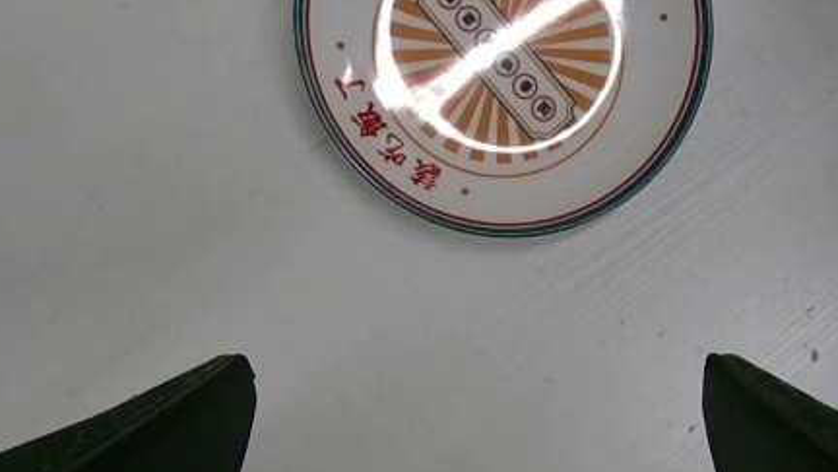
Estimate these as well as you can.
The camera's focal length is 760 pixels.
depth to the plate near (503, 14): 33.3 centimeters
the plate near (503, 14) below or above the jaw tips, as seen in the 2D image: above
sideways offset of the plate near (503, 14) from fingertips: right: 0.7 centimeters
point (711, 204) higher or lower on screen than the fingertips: higher
